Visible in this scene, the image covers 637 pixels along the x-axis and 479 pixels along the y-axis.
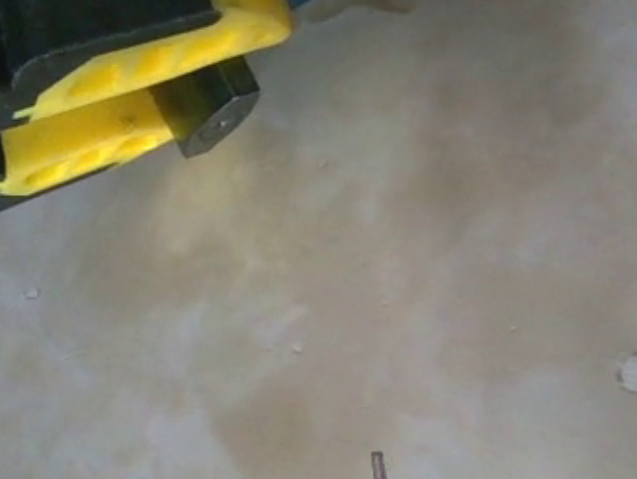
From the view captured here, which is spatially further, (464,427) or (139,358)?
(139,358)

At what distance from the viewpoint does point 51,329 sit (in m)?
0.223

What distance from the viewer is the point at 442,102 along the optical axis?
16.6cm

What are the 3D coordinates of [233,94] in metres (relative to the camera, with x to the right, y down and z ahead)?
(-0.017, -0.030, 0.171)

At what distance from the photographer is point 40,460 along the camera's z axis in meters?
0.203

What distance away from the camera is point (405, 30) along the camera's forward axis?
0.596 feet

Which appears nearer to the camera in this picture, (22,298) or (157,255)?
(157,255)

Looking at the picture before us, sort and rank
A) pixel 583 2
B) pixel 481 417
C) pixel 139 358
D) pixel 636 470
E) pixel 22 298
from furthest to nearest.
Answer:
pixel 22 298, pixel 139 358, pixel 583 2, pixel 481 417, pixel 636 470

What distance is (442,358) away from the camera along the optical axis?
14.1 centimetres

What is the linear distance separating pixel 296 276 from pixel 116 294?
0.062m

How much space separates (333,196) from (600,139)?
0.061 m

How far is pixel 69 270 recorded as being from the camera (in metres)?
0.229

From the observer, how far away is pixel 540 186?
0.143 meters

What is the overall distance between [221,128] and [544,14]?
0.074 metres

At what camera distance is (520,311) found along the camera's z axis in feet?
0.441

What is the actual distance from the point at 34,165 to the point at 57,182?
0.066 feet

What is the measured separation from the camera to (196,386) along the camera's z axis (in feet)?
0.585

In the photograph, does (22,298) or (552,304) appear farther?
(22,298)

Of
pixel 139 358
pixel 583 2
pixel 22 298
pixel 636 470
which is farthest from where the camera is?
pixel 22 298

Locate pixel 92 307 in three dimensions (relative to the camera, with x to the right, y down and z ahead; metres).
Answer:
(-0.060, 0.019, 0.214)

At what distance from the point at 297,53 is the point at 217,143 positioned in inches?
1.21

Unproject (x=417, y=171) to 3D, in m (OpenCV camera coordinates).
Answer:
(0.021, -0.014, 0.163)

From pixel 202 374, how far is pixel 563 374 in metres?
0.087
